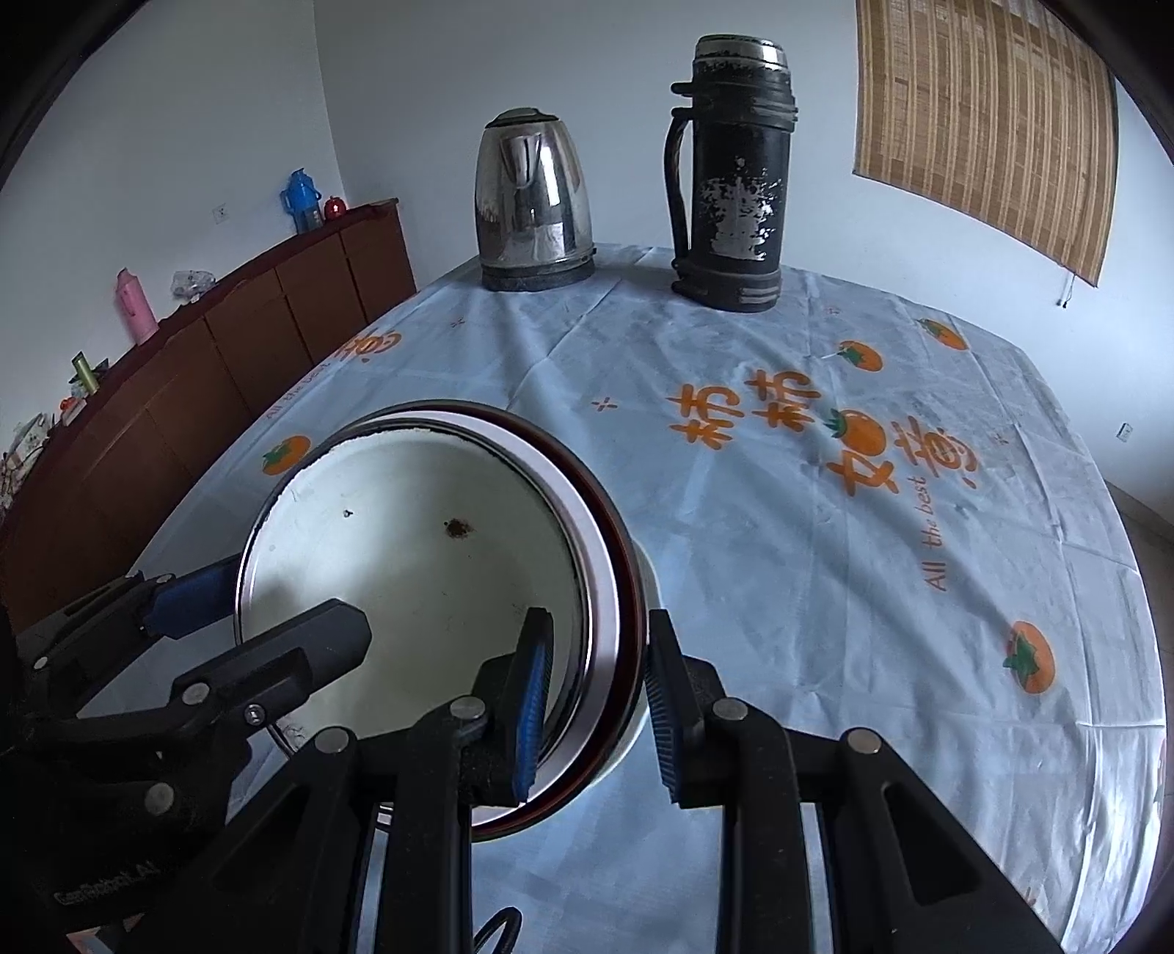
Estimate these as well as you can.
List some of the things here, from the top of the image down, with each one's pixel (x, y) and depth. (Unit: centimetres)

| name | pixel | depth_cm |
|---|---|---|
| blue thermos jug | [301, 199] | 156.4 |
| stainless steel electric kettle | [533, 227] | 48.5 |

